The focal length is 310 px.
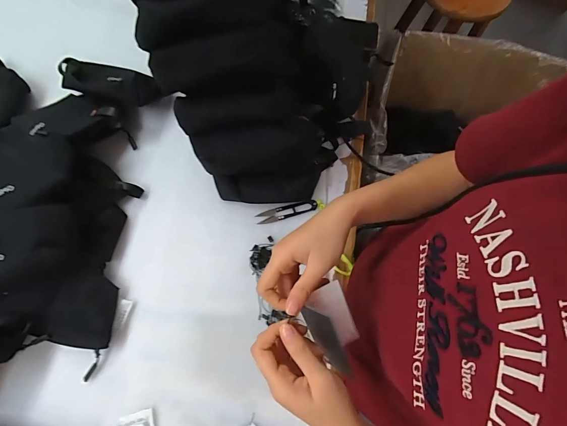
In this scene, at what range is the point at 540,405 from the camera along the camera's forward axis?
192 millimetres

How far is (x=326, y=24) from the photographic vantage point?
1.868 ft

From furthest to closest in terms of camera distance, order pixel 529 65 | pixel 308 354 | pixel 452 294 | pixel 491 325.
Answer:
pixel 529 65 → pixel 308 354 → pixel 452 294 → pixel 491 325

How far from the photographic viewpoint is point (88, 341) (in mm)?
420

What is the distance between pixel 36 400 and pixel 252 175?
418 millimetres

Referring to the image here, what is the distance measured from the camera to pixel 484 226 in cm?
25.5

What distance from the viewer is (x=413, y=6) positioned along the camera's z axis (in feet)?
3.497

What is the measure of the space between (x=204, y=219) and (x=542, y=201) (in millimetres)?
426

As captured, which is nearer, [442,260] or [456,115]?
[442,260]

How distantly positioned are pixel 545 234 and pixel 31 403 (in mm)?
595

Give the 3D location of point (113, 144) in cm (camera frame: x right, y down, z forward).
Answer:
(-29.2, -11.9, 53.5)

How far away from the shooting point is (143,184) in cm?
52.2

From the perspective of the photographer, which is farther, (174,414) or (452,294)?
(174,414)

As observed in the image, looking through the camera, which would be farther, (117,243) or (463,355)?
(117,243)

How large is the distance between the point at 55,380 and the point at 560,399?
537mm

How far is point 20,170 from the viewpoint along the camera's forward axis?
0.429 metres

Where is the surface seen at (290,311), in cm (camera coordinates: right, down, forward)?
(0.7, 9.7, 30.7)

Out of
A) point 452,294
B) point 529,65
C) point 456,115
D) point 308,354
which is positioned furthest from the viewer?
point 456,115

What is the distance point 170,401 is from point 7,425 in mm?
202

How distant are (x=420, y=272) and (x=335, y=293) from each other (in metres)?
0.093

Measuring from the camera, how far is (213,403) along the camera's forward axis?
0.424 m

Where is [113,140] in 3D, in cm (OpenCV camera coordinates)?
(-29.2, -12.4, 53.4)

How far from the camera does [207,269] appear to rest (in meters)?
0.479
